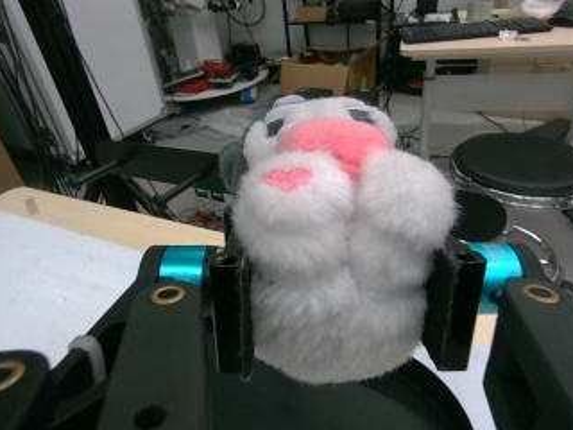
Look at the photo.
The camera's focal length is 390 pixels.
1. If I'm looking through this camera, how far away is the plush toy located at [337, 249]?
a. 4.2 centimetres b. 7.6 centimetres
b
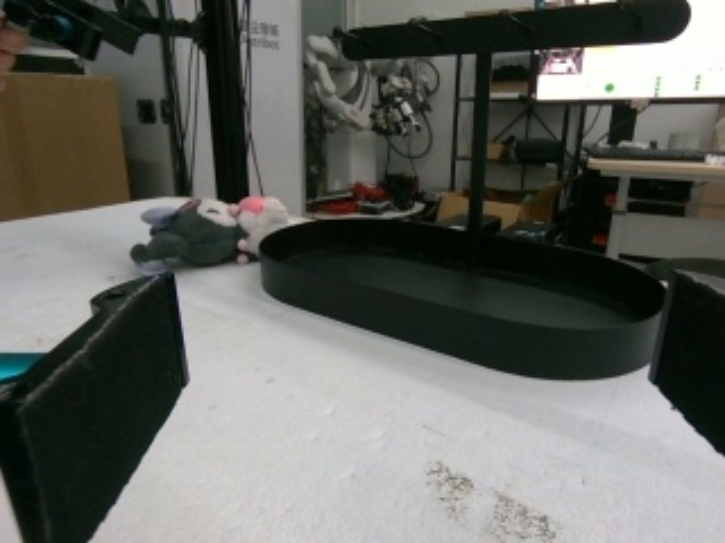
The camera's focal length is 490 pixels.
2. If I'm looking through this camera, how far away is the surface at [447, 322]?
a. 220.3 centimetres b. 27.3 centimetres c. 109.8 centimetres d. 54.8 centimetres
b
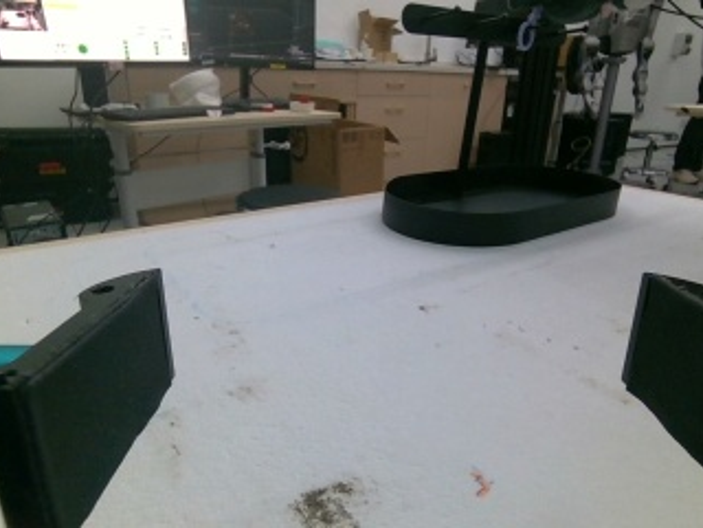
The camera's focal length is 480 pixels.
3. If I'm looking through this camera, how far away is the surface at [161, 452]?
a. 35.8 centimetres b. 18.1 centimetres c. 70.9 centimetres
b
